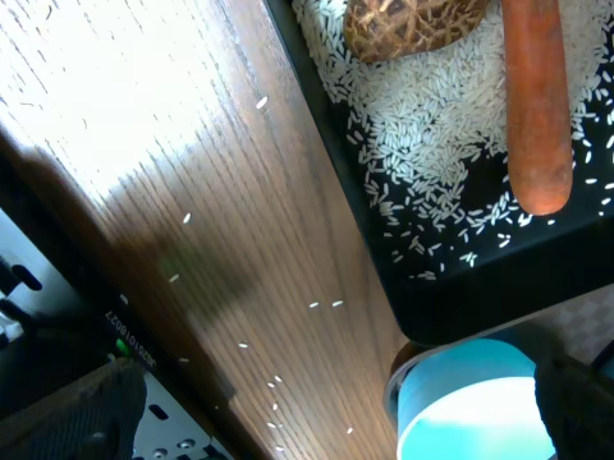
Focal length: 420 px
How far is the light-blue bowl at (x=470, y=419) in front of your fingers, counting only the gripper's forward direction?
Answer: 163 mm
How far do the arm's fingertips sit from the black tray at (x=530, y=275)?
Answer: 184 mm
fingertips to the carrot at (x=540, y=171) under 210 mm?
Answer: yep
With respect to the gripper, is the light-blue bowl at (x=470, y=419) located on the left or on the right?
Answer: right
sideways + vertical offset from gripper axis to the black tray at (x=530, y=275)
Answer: right: 111 mm; down: 57 mm
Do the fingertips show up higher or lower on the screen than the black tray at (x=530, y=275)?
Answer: lower
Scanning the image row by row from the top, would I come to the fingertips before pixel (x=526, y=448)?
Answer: yep
